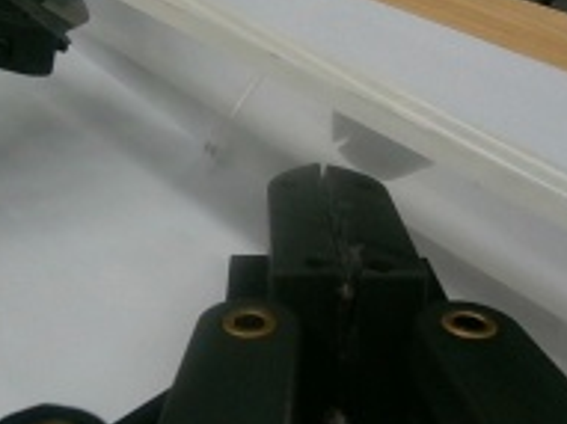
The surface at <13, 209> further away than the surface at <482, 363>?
Yes
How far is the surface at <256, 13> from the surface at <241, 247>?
approx 8.9 inches
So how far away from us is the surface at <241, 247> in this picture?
The depth is 13.1 inches.
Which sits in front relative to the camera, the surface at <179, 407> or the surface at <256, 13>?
Looks like the surface at <179, 407>.
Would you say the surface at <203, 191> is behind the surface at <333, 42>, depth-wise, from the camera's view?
No
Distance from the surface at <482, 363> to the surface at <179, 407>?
Close to 1.2 inches.
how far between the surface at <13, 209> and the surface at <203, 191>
About 4.3 inches.
